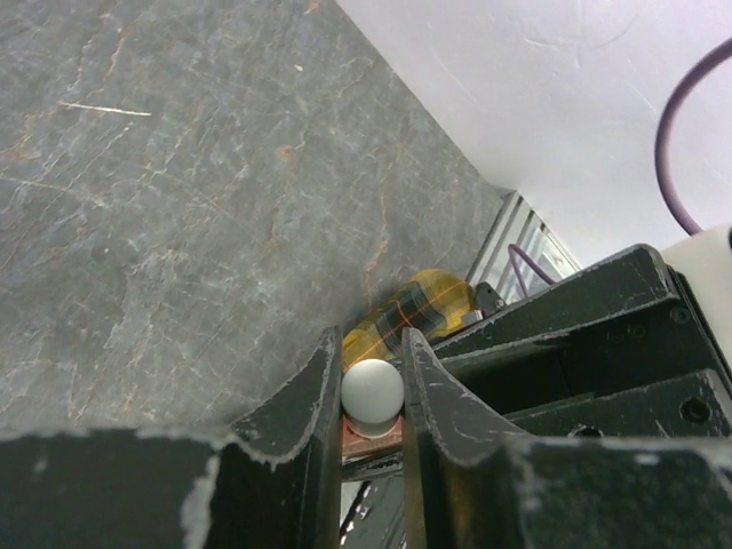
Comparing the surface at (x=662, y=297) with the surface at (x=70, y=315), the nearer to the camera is the surface at (x=662, y=297).
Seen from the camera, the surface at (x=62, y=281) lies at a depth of 14.4 in.
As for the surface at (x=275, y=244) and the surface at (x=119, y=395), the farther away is the surface at (x=275, y=244).
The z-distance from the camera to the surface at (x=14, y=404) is 12.9 in.
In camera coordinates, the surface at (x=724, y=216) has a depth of 25.7 in.
